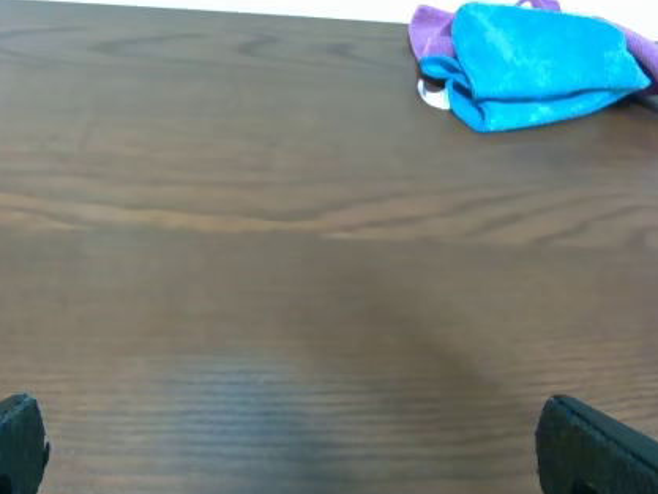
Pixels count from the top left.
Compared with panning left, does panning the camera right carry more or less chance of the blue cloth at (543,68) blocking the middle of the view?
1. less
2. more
2
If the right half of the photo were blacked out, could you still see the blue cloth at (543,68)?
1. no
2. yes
1
